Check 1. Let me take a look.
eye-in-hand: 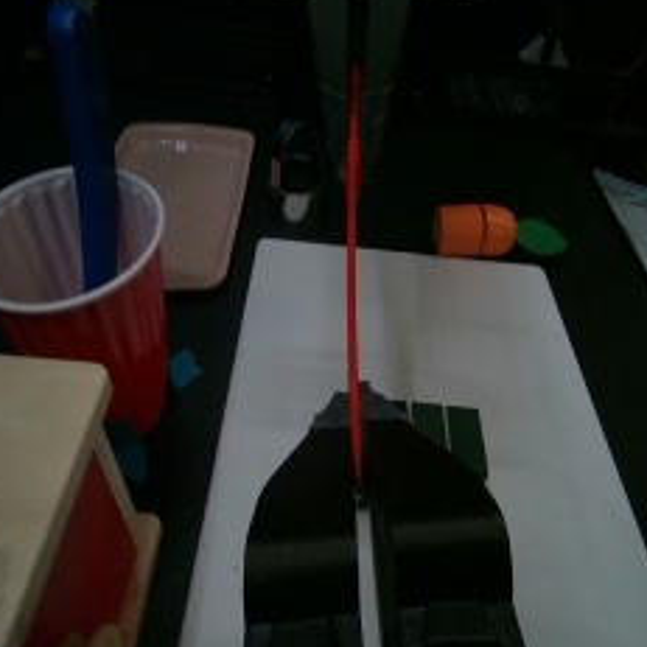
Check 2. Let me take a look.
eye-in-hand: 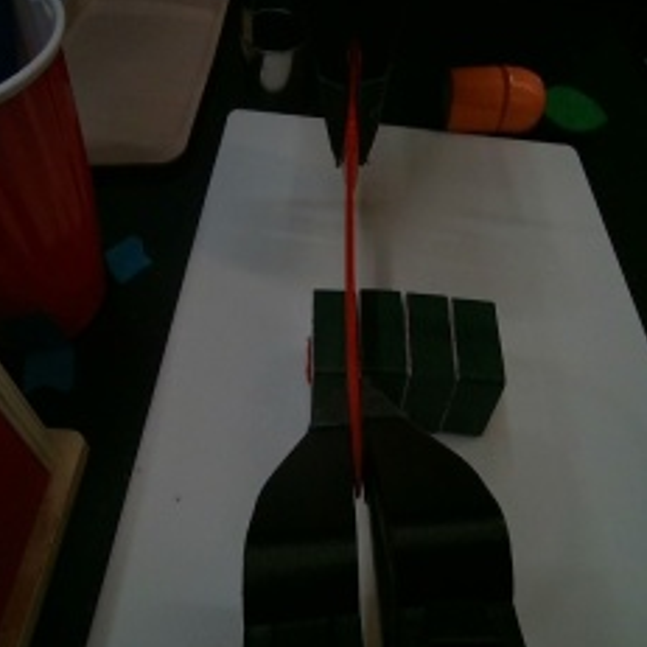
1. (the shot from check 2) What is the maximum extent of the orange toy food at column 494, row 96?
I'd guess 3.1in.
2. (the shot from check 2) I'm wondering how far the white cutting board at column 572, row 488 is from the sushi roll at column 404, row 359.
I get 3.9in.
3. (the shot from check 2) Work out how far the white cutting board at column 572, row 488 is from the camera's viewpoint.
I'd estimate 8.0in.
